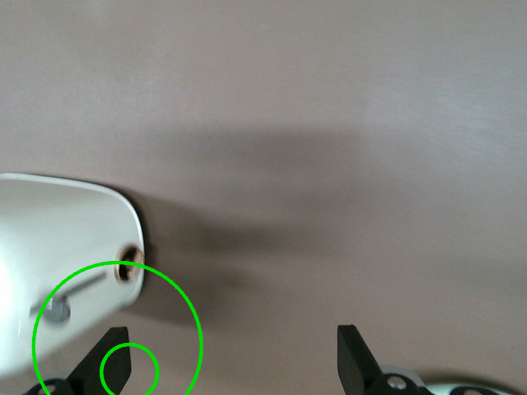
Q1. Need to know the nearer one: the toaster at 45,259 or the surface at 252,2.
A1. The toaster at 45,259.

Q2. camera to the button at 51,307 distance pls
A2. ~26.8cm.

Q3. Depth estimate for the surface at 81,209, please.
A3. ~33.4cm.

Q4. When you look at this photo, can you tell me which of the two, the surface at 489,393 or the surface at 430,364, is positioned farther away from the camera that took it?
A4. The surface at 430,364.

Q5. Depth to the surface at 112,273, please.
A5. ~33.5cm.

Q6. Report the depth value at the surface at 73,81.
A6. ~39.1cm.

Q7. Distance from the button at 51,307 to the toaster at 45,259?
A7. ~3.8cm.

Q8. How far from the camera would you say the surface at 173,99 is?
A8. ~36.0cm.

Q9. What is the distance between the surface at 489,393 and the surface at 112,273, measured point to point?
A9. ~32.0cm.

